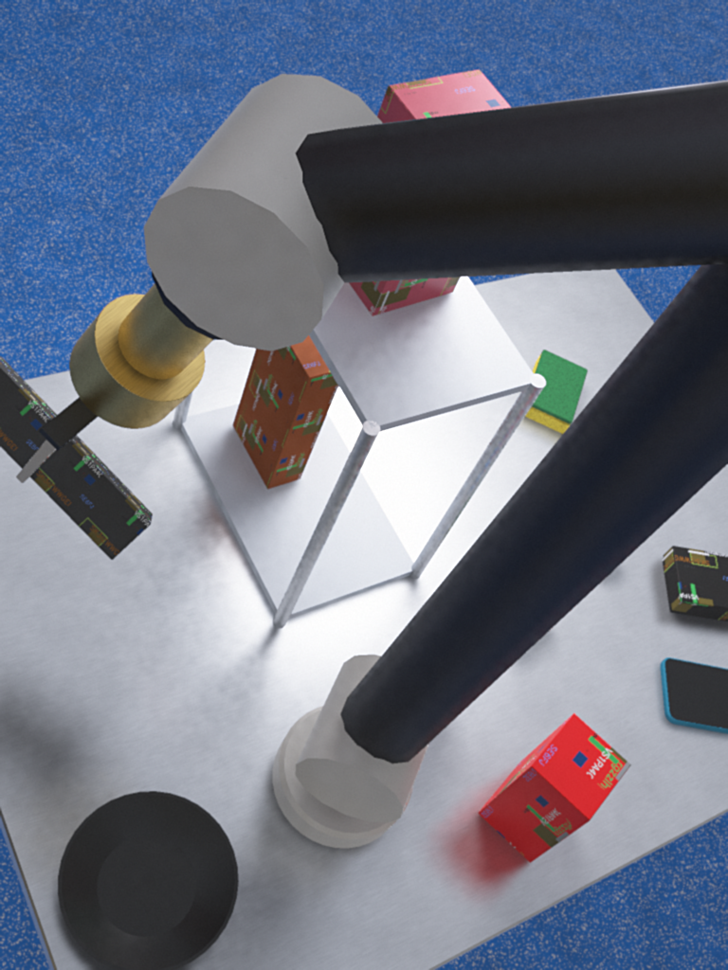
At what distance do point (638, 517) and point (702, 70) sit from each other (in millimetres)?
2972

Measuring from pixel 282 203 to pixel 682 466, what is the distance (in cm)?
22.1

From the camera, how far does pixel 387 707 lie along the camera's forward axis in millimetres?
820

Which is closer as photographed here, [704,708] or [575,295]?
[704,708]

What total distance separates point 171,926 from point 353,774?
0.198 metres

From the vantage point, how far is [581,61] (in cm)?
303.9

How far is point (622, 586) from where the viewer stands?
4.023ft

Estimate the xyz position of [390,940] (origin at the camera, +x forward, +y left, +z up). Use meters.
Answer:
(0.955, -0.022, -0.383)

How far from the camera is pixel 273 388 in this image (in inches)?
42.47

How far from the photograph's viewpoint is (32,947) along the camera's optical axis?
1.513 metres

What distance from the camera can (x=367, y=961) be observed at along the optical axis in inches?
37.05

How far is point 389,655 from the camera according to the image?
811 millimetres

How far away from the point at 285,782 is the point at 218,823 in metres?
0.065

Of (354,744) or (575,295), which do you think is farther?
(575,295)

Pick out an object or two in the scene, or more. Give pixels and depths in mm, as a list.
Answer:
- plate [148, 882]: 924 mm

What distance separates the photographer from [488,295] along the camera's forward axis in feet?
4.655

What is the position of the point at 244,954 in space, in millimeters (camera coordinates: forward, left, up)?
(918, 97, -379)

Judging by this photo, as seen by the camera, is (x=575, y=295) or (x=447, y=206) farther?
(x=575, y=295)
